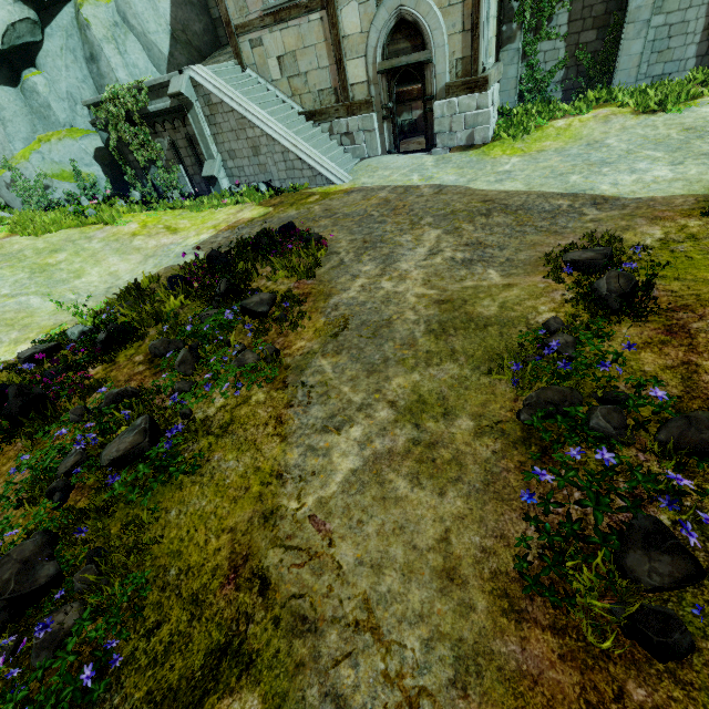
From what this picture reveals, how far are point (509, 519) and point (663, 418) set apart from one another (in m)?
1.62

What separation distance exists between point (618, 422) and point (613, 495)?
24.8 inches

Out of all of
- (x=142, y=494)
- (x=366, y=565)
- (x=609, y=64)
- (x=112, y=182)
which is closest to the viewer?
(x=366, y=565)

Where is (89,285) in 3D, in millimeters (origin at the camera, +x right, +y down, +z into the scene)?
(-6724, -1755, 8984)

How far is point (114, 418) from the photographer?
451 cm

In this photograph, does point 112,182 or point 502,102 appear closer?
point 502,102

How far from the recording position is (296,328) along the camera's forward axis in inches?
214

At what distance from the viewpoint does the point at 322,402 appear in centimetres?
414

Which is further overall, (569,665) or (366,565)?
(366,565)

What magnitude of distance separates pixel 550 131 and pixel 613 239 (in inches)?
302

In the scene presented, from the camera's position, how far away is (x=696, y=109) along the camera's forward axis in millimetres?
9484

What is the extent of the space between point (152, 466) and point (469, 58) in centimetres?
1307

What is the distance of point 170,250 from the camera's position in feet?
32.0

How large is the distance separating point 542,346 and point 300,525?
3.21 m

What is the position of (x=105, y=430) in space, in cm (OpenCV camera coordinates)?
(-300, 91, 427)

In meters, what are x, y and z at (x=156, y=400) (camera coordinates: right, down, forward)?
(-2.66, 0.62, 4.77)

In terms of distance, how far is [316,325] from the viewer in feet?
17.8

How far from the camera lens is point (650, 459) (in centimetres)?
280

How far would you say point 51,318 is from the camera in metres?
7.68

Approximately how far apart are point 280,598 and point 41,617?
1903 mm

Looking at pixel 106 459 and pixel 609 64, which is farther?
pixel 609 64

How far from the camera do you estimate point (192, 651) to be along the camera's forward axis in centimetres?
250

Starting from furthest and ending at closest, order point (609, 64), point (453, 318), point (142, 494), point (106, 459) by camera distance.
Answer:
point (609, 64), point (453, 318), point (106, 459), point (142, 494)
